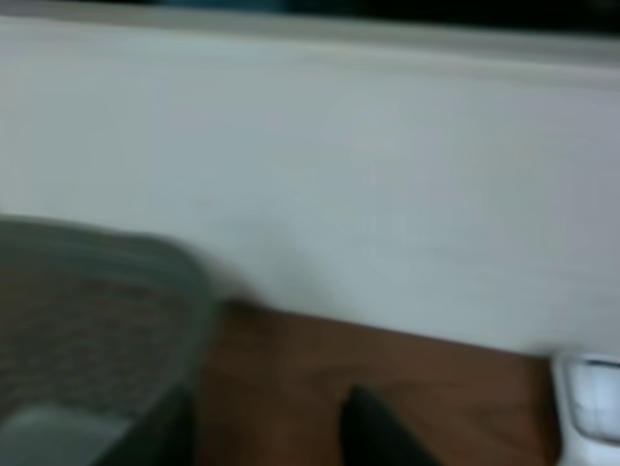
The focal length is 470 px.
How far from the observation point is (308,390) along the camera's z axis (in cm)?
56.9

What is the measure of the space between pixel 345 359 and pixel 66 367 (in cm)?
33.5

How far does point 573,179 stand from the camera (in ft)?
1.54

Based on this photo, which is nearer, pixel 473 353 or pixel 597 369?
pixel 597 369

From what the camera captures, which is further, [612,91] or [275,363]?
[275,363]

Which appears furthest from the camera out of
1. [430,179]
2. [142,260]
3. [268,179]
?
[268,179]

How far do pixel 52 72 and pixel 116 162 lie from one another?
4.74 inches

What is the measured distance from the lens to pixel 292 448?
51.2 cm

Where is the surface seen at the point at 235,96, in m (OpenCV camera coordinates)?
(-0.077, -0.139, 0.474)

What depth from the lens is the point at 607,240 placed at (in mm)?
504

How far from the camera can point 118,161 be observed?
1.806ft

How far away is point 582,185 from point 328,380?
34.8 cm

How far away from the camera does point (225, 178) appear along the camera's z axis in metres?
0.54

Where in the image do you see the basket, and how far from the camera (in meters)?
(62, 250), 0.349 meters

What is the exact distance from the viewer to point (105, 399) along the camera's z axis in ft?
1.54

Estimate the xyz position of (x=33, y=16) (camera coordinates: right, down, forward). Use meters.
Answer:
(-0.294, -0.230, 0.470)

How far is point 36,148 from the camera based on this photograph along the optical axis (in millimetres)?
561

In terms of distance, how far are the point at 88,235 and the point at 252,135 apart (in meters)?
0.21
